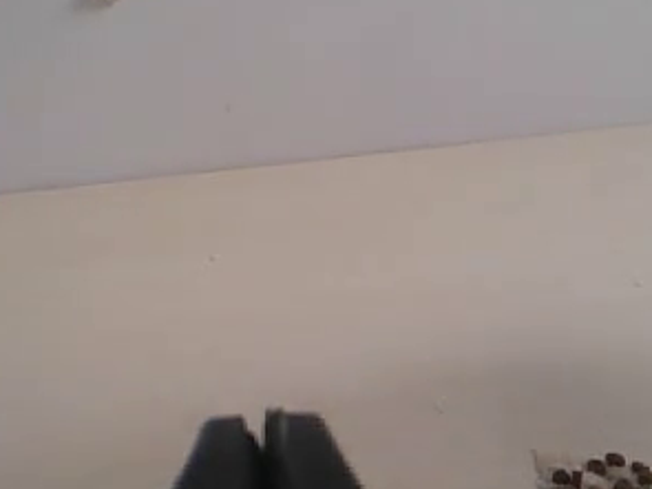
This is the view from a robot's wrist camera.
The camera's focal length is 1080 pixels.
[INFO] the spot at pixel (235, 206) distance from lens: 68 centimetres.
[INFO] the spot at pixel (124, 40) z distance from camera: 66 centimetres.
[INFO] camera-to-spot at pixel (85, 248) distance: 62 centimetres.
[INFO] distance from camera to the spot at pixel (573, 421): 50 centimetres.
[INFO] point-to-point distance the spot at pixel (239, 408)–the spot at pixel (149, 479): 6 centimetres.
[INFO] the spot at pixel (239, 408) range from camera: 49 centimetres.
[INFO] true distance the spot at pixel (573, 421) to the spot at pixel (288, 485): 42 centimetres.
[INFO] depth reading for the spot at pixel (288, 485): 10 centimetres.
